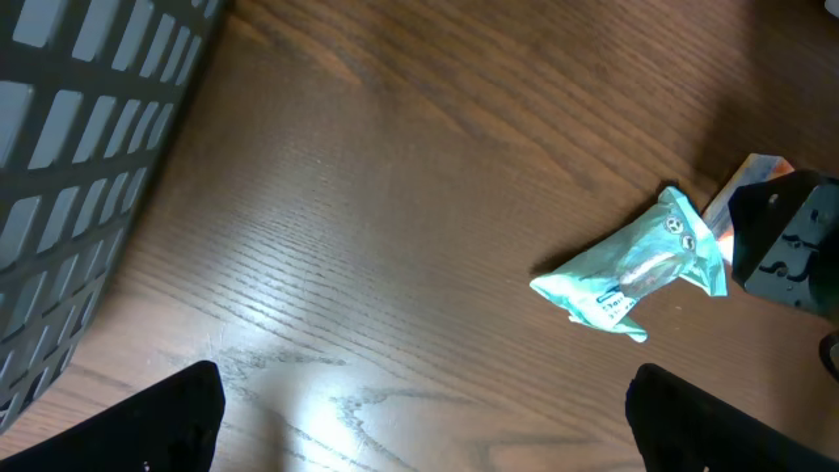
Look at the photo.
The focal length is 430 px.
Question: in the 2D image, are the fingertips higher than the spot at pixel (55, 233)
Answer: No.

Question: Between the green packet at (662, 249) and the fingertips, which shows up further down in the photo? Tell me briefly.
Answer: In the photo, the fingertips appear further down.

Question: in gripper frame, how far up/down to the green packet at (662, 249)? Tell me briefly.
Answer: It's 0.059 meters down.

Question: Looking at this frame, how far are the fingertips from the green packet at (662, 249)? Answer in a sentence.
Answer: The gap between the jaw tips and the green packet at (662, 249) is about 0.247 meters.

